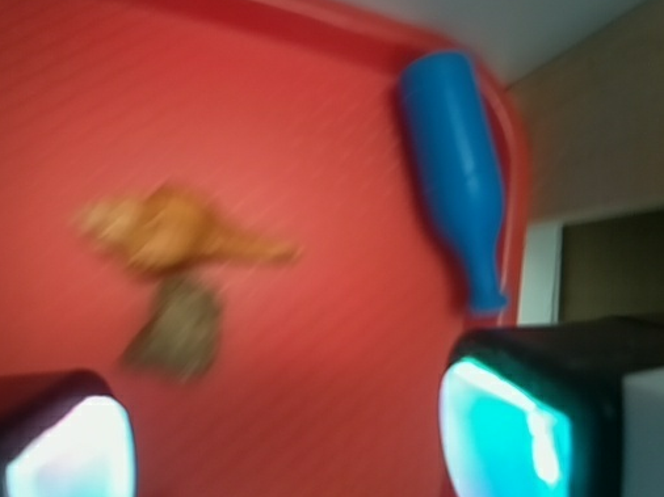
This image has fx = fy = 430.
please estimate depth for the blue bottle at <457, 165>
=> Around 185 millimeters
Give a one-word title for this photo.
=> Tray
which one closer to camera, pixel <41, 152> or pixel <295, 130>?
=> Pixel <41, 152>
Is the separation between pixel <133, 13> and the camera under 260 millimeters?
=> Yep
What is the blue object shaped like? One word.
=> Bottle
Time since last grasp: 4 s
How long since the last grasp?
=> 4 s
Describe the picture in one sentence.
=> A blurry view of a red tray holding a blue bottle-shaped object, an orange shell-like object and a small brown stone-like piece, with two dark gripper fingers with shiny teal tips at the bottom.
